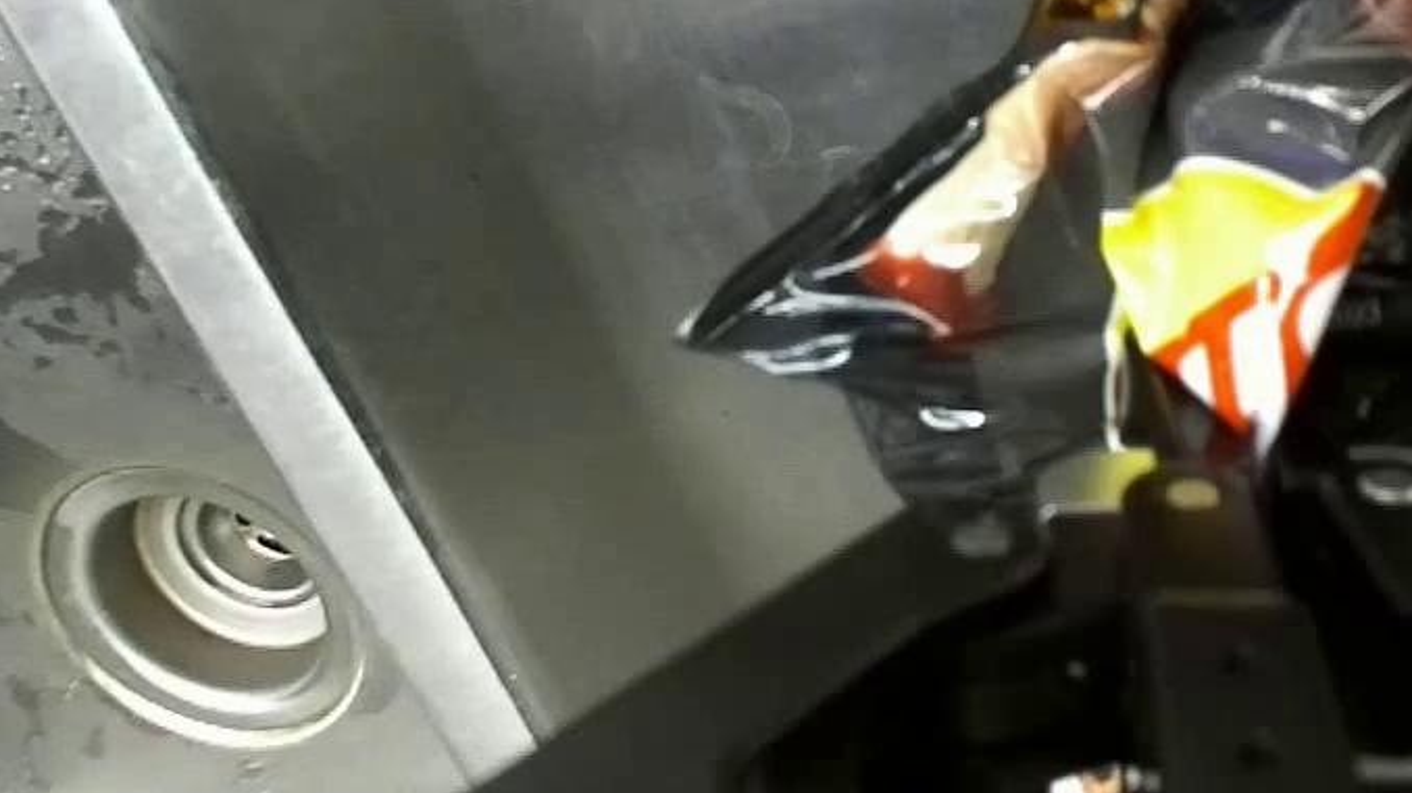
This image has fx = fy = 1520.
- Determine whether the drain near x=198, y=602 is narrower than 200 mm. (Y/N)
- Y
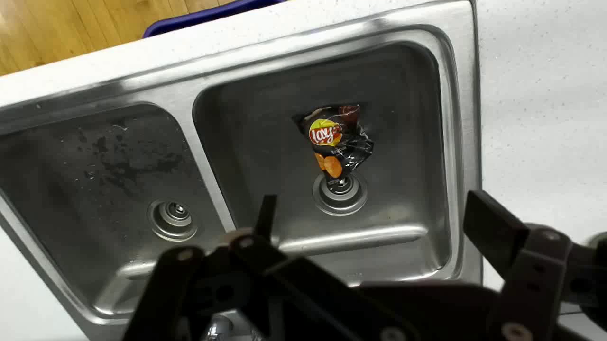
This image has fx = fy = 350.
- Determine whether the packet near x=332, y=128 is narrower than 200 mm. (Y/N)
- Y
